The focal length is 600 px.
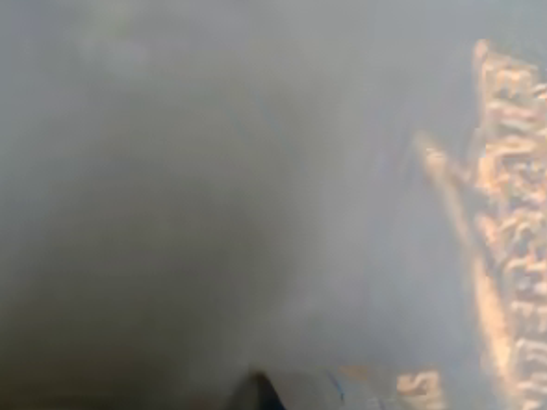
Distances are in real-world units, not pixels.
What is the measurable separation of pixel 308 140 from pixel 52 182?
0.06 m

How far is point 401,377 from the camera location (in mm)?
156

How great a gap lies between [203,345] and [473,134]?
9.4 centimetres

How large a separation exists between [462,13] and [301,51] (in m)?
0.05

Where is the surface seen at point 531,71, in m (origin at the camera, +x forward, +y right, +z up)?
(0.171, 0.076, 0.040)

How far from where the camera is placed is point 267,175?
0.16m

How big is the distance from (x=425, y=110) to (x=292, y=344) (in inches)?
2.91

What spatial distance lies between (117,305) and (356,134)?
7.5 centimetres

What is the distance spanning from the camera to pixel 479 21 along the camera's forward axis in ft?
0.56

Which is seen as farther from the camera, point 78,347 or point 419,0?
point 419,0

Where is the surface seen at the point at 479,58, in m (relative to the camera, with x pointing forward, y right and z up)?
(0.170, 0.059, 0.042)

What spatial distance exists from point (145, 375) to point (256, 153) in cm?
6.2

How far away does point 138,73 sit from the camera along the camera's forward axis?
16.1 cm

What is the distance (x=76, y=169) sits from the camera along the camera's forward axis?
0.16 metres

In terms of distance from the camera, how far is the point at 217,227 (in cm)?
15.7

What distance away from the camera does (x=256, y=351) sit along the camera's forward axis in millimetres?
153

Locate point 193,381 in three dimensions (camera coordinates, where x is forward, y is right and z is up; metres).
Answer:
(0.151, -0.019, -0.044)

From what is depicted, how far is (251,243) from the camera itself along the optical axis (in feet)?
0.52

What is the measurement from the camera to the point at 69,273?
0.15 m

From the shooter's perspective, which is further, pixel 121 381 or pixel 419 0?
pixel 419 0
